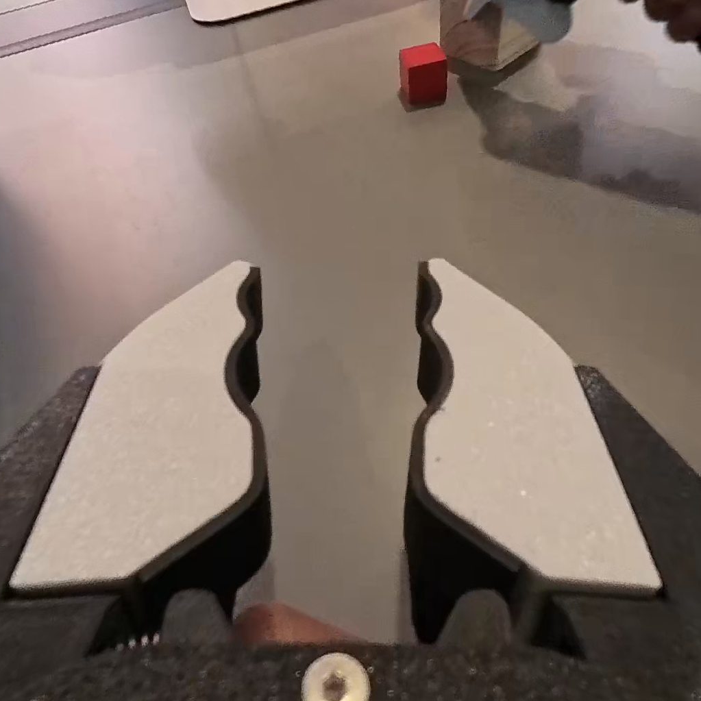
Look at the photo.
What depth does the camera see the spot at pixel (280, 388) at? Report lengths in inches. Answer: 9.2 inches
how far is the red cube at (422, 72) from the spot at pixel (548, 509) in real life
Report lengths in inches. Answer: 12.8 inches
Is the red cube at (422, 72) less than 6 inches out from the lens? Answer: nope
